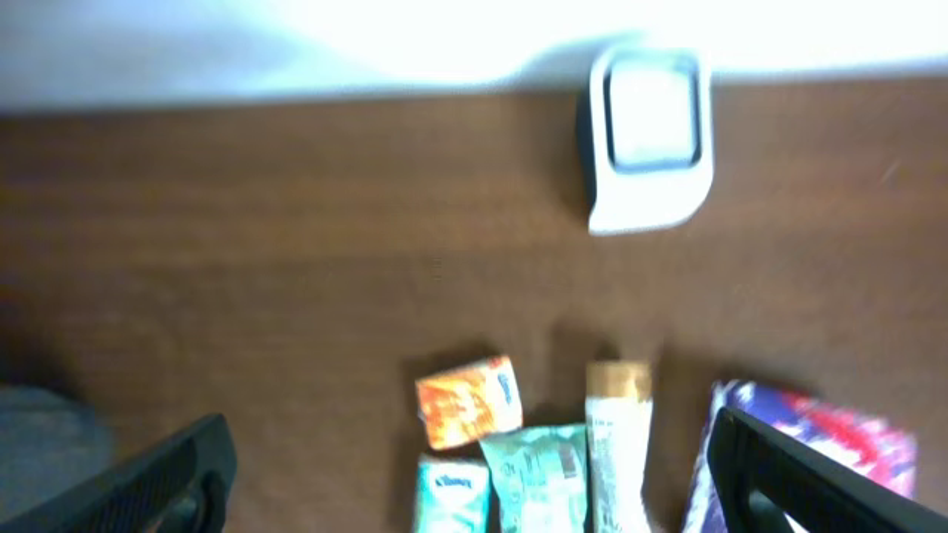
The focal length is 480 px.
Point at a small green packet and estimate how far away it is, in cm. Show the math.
Location: (535, 456)
Edge pixels: (494, 479), (586, 478)
Size in pixels = √((586 − 494)² + (479 − 478)²) = 92 px
Actual size ≈ 6.6 cm
Distance from the camera = focal length × actual size ÷ size in pixels = 480 × 6.6 ÷ 92 = 34.4 cm
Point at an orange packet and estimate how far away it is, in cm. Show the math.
Location: (468, 397)
Edge pixels: (423, 417), (518, 389)
Size in pixels = √((518 − 423)² + (417 − 389)²) = 99 px
Actual size ≈ 7.5 cm
Distance from the camera = focal length × actual size ÷ size in pixels = 480 × 7.5 ÷ 99 = 36.4 cm
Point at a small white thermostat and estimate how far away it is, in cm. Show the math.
Location: (643, 116)
Edge pixels: (640, 48), (649, 228)
Size in pixels = √((649 − 640)² + (228 − 48)²) = 180 px
Actual size ≈ 14.5 cm
Distance from the camera = focal length × actual size ÷ size in pixels = 480 × 14.5 ÷ 180 = 38.7 cm
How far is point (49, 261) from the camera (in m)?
0.408
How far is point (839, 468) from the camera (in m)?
0.070
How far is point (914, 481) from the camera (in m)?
0.381
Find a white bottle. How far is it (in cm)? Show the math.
Location: (616, 378)
Edge pixels: (588, 447), (646, 447)
Size in pixels = 646 − 588 = 58 px
Actual size ≈ 4.0 cm
Distance from the camera = focal length × actual size ÷ size in pixels = 480 × 4.0 ÷ 58 = 33.1 cm
